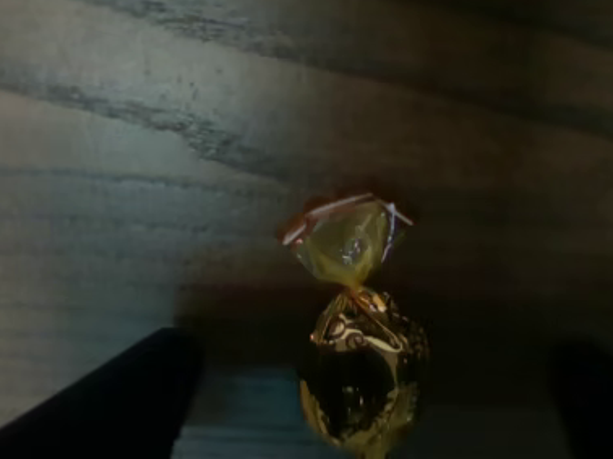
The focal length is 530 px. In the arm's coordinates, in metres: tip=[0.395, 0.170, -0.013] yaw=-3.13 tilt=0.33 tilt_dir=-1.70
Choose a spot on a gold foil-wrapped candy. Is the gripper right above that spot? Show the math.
Gold foil-wrapped candy: pixel (351, 347)
Going straight down, the gripper lands at: (379, 334)
Error right in the image ≈ -0.006 m
Error up in the image ≈ 0.003 m
Image right, in the arm's axes = (cos(yaw), sin(yaw)) = (cos(-3.13), sin(-3.13)) = (-1.000, -0.012)
Image up, in the arm's axes = (-sin(yaw), cos(yaw)) = (0.012, -1.000)
Move = error right × image right + error up × image up = -0.006 × (-1.000, -0.012) + 0.003 × (0.012, -1.000) = (0.006, -0.003) m
Goal = tip + move = (0.395, 0.170) + (0.006, -0.003) = (0.401, 0.167) m
Distance to move = √(0.006² + (-0.003)²) = 0.007 m
Lined up (within 0.02 m)? 0.007 < 0.02, so yes
